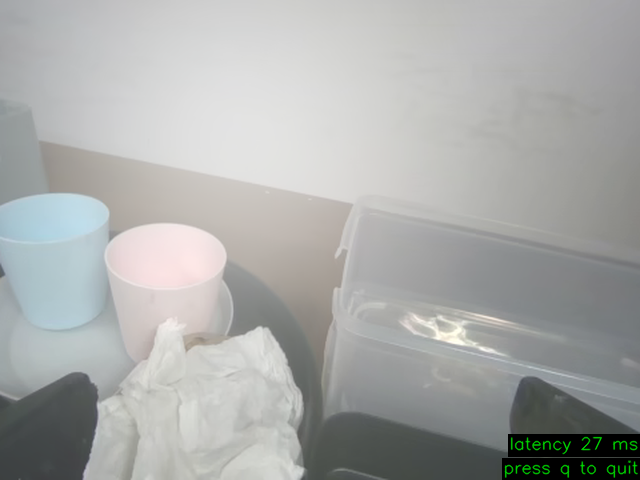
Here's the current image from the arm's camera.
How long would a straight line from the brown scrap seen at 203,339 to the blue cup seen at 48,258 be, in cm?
About 12.1 centimeters
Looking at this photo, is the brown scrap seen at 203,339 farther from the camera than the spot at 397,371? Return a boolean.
True
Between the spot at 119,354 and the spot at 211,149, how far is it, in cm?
About 38.1 centimeters
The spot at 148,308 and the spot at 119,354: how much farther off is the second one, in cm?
About 5.4 centimeters
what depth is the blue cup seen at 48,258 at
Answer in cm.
About 28.4 centimeters
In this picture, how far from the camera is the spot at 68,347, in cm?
About 30.8 centimeters
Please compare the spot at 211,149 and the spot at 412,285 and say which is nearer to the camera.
The spot at 412,285
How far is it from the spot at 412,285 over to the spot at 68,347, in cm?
About 29.7 centimeters
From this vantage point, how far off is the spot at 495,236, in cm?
About 37.9 centimeters
